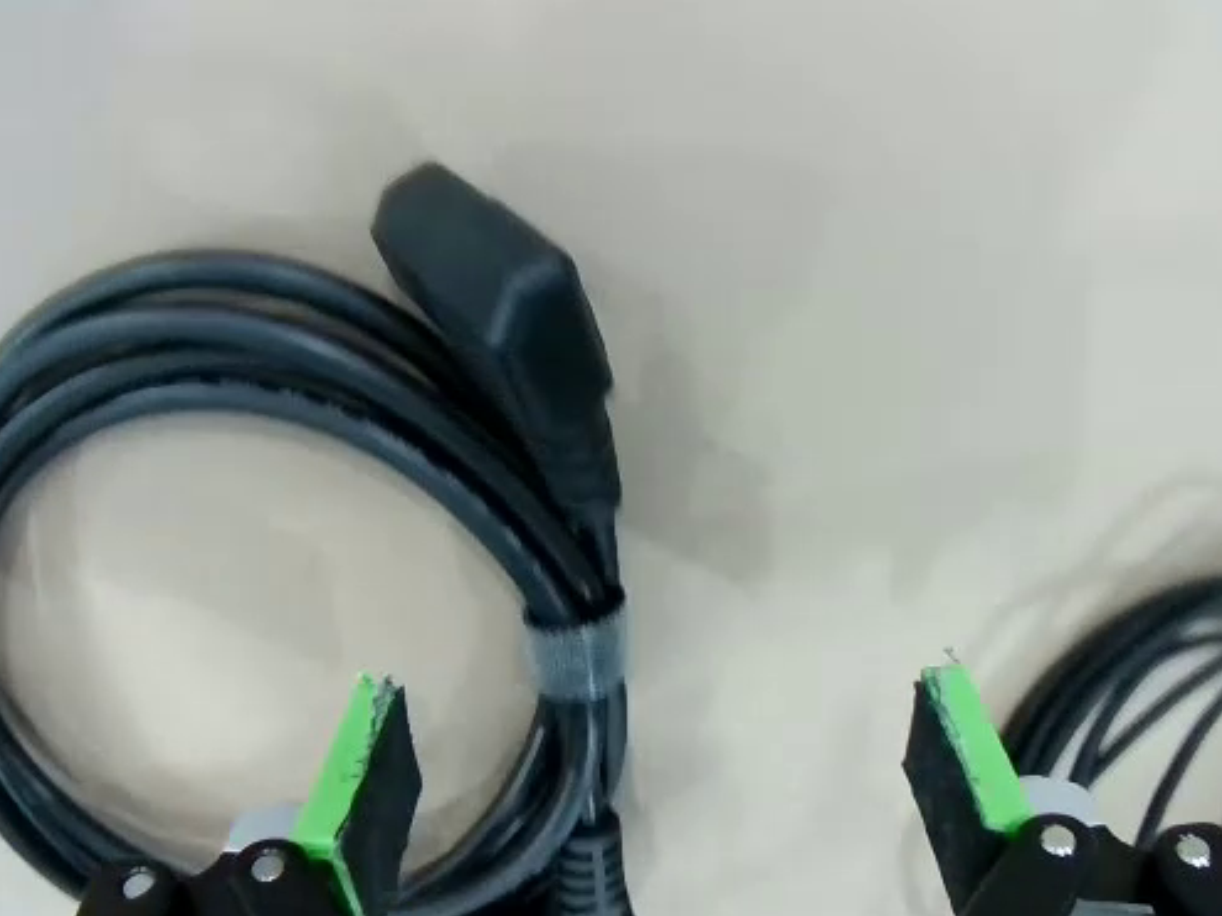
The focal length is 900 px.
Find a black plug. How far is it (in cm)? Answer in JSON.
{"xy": [485, 275], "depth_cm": 10.9}
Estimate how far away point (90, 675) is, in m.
0.152
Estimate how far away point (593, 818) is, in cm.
15.6
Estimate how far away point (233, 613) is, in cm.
15.3
